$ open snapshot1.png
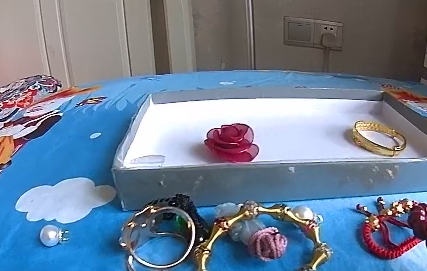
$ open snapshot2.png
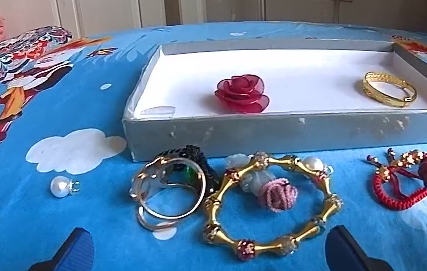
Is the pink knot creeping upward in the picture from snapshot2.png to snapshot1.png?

no

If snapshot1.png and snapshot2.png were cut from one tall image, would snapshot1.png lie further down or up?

up

